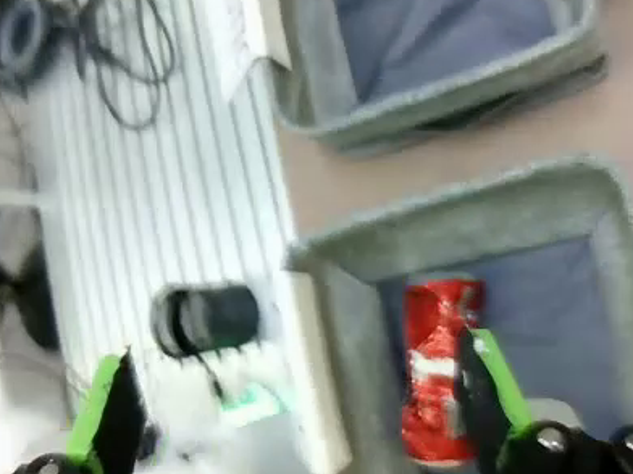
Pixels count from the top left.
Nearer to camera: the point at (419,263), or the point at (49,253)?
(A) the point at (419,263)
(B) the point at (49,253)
A
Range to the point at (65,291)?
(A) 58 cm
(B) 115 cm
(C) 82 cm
C
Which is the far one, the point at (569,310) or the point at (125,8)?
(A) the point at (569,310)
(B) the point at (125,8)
B
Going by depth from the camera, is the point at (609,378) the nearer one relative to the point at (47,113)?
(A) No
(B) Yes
B
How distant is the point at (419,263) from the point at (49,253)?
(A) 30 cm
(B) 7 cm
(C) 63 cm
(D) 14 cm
C
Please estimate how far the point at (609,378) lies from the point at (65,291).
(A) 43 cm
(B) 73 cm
B
